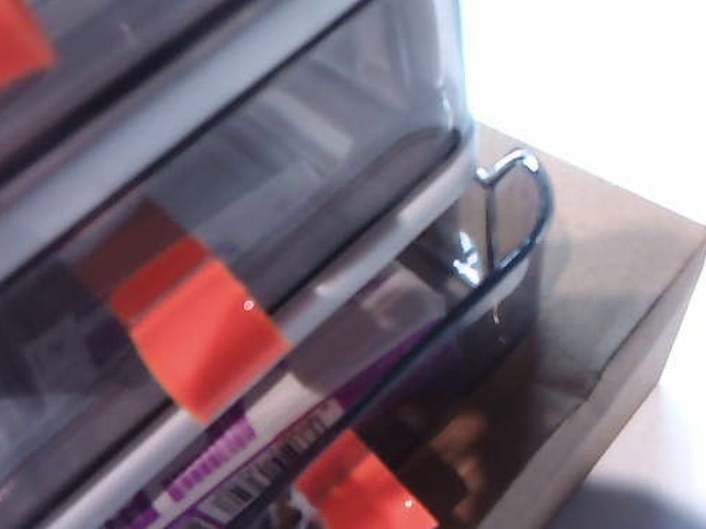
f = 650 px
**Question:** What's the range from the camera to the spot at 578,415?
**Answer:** The image puts the spot at 578,415 at a depth of 15.0 centimeters.

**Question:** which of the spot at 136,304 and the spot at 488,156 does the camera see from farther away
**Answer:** Seen from the camera, of the spot at 136,304 and the spot at 488,156 the further one is the spot at 488,156.

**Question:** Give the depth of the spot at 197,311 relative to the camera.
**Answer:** The camera sees the spot at 197,311 at a depth of 8.3 centimeters.

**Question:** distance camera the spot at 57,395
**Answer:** The distance from the camera to the spot at 57,395 comes out to 9.0 centimeters.

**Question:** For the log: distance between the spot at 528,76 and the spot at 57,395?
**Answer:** Measured point to point, the spot at 528,76 and the spot at 57,395 are 29.2 centimeters apart.

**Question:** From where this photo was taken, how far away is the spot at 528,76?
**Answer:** The distance from the camera to the spot at 528,76 comes out to 32.7 centimeters.

